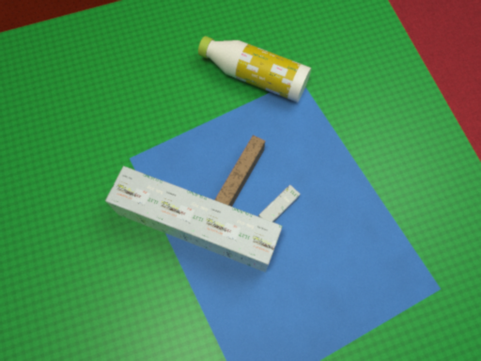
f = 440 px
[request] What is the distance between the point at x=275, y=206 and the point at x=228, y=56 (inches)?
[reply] 9.1
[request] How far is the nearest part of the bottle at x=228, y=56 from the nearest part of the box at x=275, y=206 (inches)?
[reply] 5.1
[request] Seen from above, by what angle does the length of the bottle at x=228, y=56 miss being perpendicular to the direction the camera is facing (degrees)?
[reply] 25
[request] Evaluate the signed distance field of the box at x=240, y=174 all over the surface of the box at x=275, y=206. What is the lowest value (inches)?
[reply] 1.6
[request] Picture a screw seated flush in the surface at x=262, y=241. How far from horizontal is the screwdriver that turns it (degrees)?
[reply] 90
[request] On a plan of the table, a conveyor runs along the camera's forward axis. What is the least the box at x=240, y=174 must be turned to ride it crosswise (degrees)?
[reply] 62
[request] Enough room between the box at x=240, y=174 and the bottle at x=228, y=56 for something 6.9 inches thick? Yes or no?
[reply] no
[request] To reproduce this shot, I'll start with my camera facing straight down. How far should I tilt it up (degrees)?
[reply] 20
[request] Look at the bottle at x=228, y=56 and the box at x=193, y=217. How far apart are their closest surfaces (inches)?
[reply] 7.7
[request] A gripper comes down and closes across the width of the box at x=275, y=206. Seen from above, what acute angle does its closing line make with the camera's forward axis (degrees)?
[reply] 45
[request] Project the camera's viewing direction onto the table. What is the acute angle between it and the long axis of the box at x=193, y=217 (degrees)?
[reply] 68
